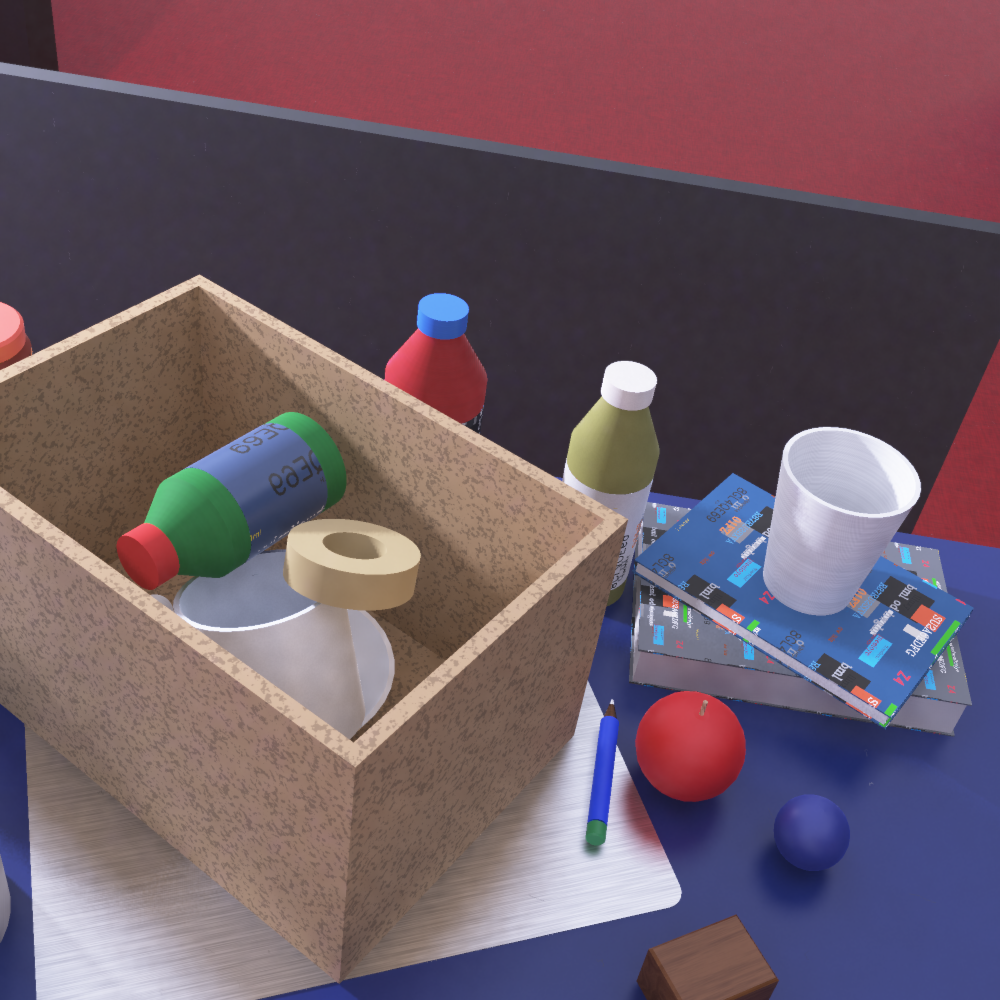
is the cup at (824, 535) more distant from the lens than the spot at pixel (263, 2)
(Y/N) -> N
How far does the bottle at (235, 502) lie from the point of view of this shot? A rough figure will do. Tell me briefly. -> I'd estimate 25 inches.
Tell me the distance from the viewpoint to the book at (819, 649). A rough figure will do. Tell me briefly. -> I'd estimate 30 inches.
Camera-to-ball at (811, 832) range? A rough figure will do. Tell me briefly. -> Around 26 inches.
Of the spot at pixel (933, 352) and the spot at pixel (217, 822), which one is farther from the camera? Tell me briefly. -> The spot at pixel (933, 352) lies farther out.
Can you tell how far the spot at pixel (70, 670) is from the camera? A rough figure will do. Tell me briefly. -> Close to 25 inches.
